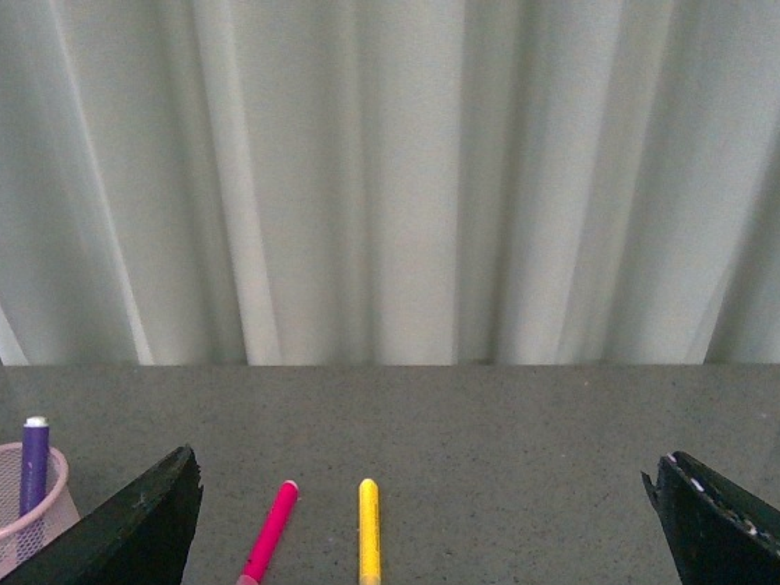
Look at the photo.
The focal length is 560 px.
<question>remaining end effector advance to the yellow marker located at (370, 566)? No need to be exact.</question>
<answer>Approximately 18 centimetres</answer>
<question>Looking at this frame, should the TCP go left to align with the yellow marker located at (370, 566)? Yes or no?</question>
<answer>Yes</answer>
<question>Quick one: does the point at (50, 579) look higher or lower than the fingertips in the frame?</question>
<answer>Lower</answer>
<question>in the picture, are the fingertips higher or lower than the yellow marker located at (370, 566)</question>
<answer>Higher</answer>
